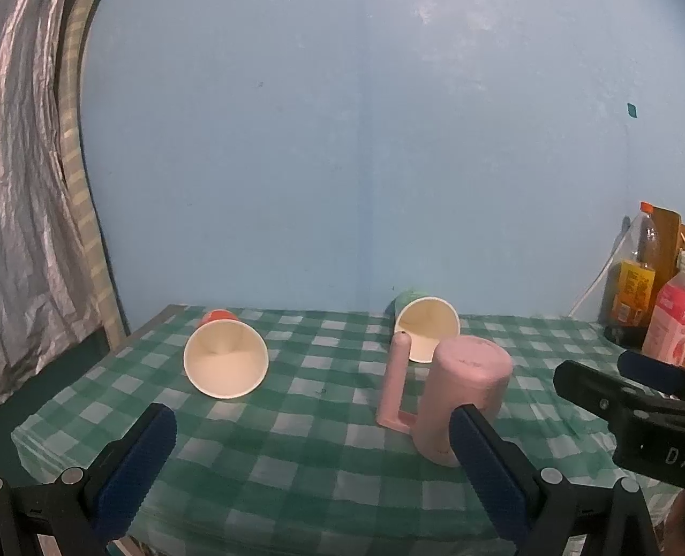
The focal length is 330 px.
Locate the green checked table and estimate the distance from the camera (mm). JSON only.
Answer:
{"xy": [313, 457], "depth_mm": 247}

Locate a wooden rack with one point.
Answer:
(666, 238)

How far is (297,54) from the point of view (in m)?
0.443

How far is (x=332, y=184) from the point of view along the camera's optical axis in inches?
19.90

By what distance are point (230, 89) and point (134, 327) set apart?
19.86 inches

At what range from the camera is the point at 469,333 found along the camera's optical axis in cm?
49.9

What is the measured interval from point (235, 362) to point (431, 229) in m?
0.362

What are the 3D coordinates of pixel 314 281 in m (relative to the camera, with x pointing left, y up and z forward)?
(0.047, -0.006, 0.550)

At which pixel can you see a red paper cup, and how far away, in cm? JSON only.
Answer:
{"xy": [227, 358], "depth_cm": 34.0}

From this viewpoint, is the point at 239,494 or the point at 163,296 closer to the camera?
the point at 239,494

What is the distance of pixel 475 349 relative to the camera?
0.808 feet

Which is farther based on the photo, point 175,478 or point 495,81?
point 495,81

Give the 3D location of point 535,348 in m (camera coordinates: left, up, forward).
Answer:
(-0.308, -0.103, 0.449)

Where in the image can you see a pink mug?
(463, 398)

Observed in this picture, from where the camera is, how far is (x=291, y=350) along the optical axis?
1.388ft

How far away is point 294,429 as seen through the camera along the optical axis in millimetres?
280

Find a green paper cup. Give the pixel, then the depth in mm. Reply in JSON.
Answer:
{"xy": [426, 318], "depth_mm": 427}

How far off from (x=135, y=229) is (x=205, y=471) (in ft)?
1.605

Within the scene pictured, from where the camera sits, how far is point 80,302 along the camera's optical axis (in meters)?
0.472

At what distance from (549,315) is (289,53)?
2.168 ft

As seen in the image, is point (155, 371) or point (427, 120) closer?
point (155, 371)

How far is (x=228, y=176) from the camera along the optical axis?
1.651 feet
